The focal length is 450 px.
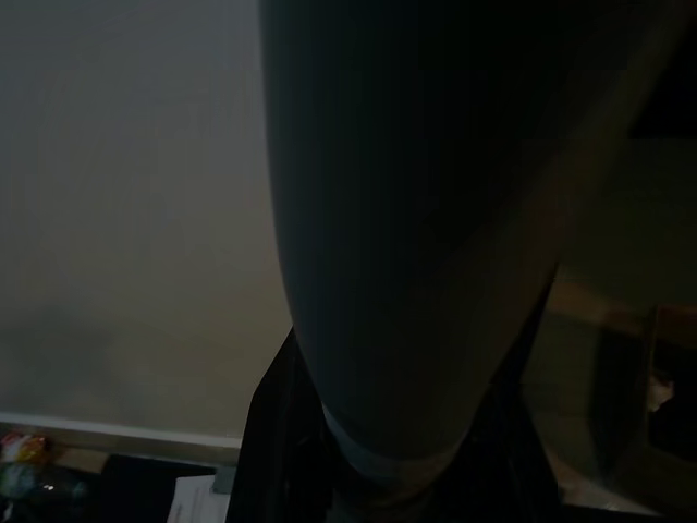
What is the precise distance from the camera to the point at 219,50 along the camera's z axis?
12.59 inches

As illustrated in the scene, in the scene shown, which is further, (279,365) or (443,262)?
(279,365)

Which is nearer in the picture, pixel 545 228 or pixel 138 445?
pixel 545 228

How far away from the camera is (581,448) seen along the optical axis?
0.818m

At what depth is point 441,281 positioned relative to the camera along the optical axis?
5.3 centimetres

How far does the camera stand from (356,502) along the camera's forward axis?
0.241ft

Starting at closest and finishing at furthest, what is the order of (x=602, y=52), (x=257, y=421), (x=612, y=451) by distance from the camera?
(x=602, y=52) < (x=257, y=421) < (x=612, y=451)

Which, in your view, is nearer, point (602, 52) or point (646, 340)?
point (602, 52)

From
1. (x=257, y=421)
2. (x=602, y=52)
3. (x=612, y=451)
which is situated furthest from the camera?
(x=612, y=451)

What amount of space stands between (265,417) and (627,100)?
61 mm

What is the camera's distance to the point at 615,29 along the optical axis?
3.9 cm

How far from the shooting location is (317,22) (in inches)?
1.66

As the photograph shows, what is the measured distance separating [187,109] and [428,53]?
359mm

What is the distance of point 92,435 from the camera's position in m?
0.846

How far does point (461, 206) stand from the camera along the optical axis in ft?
0.157

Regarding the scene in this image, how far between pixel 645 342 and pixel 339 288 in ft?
3.065

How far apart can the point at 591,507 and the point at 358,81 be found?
97.6cm

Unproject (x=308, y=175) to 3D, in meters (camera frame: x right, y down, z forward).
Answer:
(-0.005, -0.009, 0.051)

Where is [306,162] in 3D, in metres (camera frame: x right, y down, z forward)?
(-0.005, -0.011, 0.051)

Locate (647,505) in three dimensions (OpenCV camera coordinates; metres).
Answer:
(0.526, 0.440, 0.778)

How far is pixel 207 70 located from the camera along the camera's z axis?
1.089ft

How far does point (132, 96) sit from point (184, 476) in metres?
0.736
